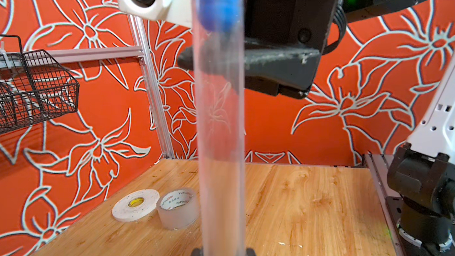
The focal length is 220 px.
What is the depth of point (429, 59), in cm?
53.3
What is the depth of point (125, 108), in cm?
76.4
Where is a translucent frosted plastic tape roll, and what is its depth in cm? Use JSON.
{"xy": [178, 215], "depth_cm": 48.4}
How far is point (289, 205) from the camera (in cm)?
50.0
